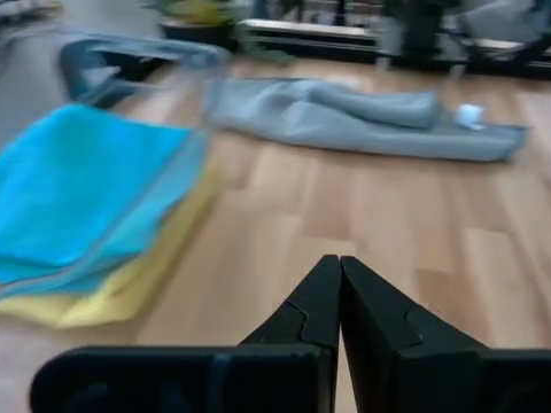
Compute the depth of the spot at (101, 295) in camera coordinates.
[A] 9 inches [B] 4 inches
A
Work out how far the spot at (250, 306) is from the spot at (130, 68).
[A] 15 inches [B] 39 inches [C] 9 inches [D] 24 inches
A
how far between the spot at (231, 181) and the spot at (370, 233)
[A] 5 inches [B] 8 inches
A
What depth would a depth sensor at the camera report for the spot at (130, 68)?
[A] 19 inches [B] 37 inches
A
